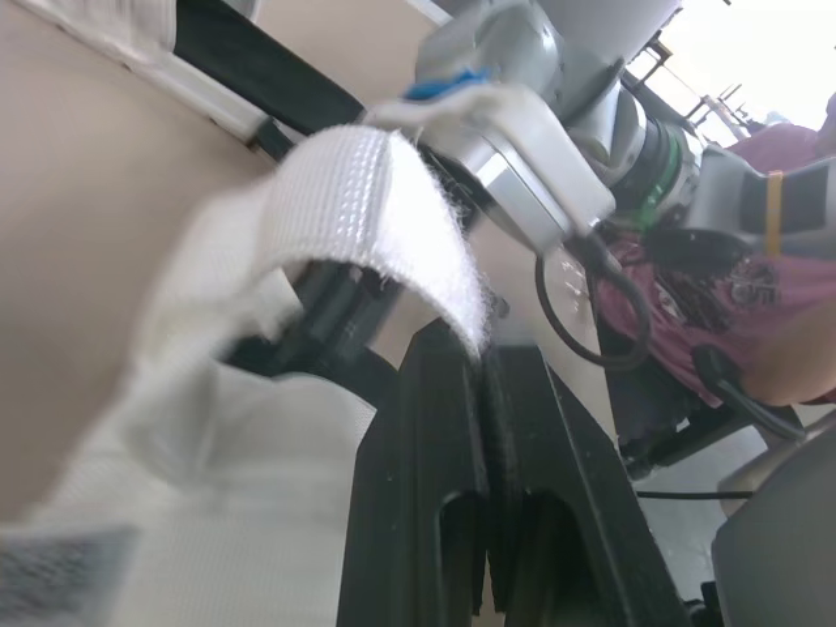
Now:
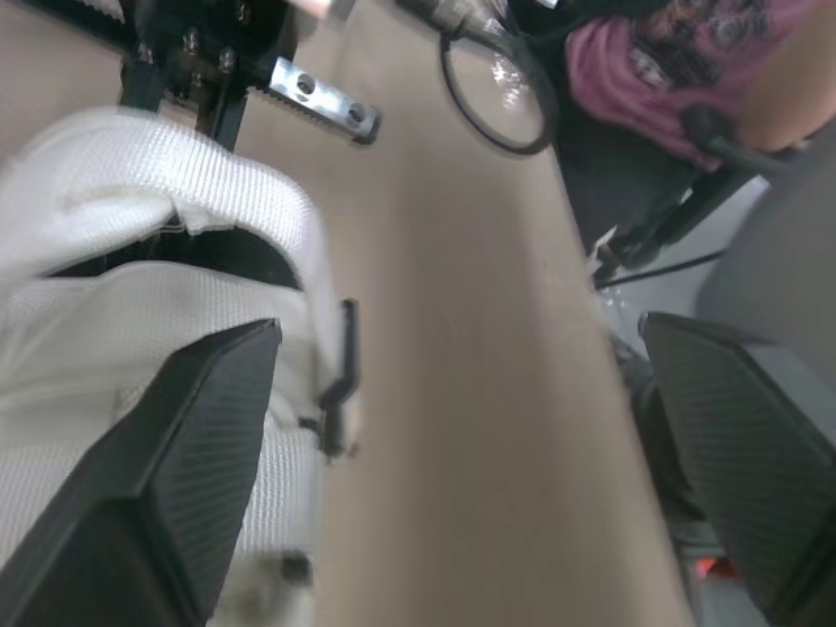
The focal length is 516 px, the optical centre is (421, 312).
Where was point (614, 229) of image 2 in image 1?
[618, 437]
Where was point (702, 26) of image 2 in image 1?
[718, 282]
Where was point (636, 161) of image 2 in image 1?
[644, 380]
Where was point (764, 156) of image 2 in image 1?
[763, 409]
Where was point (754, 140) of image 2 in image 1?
[756, 392]
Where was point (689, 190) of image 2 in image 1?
[685, 420]
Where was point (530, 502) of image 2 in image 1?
out of view
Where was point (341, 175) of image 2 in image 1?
hidden
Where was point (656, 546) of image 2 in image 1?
out of view
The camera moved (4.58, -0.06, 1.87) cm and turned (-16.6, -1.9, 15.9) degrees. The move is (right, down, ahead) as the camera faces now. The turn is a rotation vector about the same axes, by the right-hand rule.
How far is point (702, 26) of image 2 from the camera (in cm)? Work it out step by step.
Same point in image 1: (718, 282)
Lens distortion: small
Without the rotation = (718, 282) rotated by (16.6, 1.9, -15.9) degrees = (725, 30)
Shift in x = 725 - 702 = 23 px
Pixels from centre = 725 - 421 = 304 px
Depth = (focal length * move right - pixels from centre * move ahead) / shift = (516 * 4.58 - 304 * 1.87) / 23 = (2363.28 - 568.48) / 23 = 1794.8 / 23 = 78.0 cm
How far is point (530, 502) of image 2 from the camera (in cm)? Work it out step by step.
Same point in image 1: out of view, so can't triangulate
Estimated depth: about 19.8 cm
